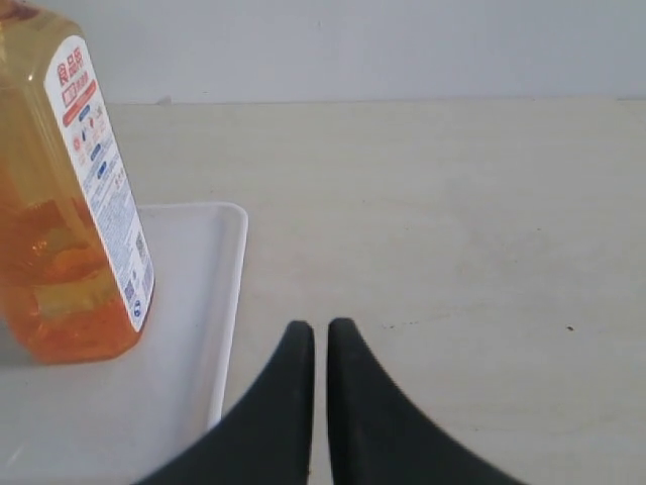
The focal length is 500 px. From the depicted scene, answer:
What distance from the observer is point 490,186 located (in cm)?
49.0

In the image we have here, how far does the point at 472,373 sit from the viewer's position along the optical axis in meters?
0.312

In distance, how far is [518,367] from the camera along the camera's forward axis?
0.315 m

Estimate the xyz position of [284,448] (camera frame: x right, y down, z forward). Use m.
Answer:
(-0.005, 0.030, 0.068)

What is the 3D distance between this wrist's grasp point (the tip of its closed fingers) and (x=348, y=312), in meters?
0.239

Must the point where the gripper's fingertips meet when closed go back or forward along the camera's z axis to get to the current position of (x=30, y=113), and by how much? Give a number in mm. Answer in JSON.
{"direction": "forward", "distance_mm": 95}

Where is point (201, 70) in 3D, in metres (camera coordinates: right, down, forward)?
(-0.157, -0.198, 0.651)

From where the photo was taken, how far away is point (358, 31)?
61.2 cm

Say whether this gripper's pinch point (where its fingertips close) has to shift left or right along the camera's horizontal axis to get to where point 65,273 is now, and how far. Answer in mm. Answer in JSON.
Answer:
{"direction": "left", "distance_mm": 140}

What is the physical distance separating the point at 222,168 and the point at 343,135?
5.93 inches

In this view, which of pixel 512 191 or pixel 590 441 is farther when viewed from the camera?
pixel 512 191

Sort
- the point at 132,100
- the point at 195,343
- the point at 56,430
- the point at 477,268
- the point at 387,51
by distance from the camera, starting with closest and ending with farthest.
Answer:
1. the point at 56,430
2. the point at 195,343
3. the point at 477,268
4. the point at 387,51
5. the point at 132,100

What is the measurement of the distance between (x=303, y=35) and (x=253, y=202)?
257 mm

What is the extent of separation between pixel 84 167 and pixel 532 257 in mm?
329

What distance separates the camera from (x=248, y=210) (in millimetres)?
467

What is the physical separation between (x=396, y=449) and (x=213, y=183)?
18.18 inches

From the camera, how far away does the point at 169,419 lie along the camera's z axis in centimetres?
28.9

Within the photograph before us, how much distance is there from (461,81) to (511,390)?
1.487ft

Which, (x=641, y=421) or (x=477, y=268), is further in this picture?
(x=477, y=268)

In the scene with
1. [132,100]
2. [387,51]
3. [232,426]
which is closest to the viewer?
[232,426]

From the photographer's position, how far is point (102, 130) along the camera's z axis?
268 millimetres

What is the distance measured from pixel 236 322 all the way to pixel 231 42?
16.06 inches

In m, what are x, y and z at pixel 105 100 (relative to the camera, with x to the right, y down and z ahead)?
(-0.295, -0.166, 0.683)

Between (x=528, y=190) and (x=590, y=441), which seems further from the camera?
(x=528, y=190)

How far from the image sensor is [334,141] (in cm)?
57.9

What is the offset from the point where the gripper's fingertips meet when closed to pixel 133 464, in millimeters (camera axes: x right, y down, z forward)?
(-100, 98, 149)

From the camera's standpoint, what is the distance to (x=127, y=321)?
1.032ft
